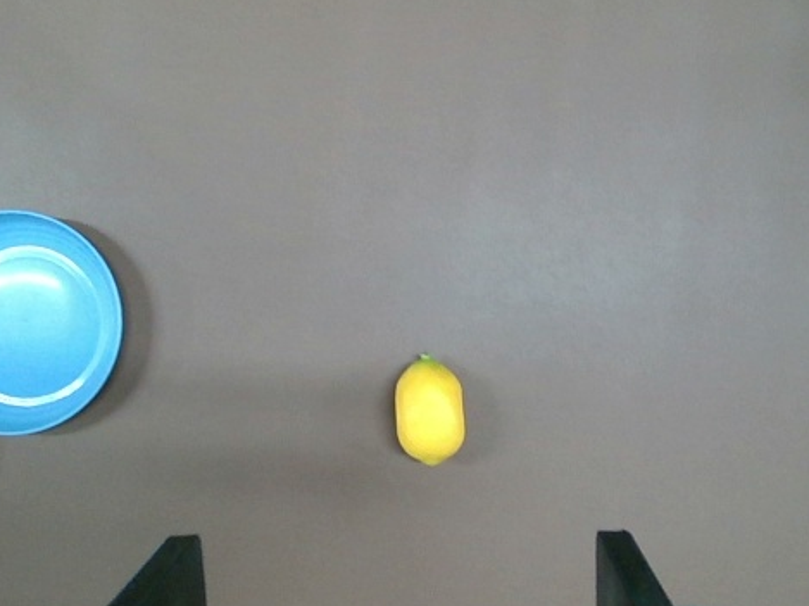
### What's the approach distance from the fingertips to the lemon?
38 cm along the approach axis.

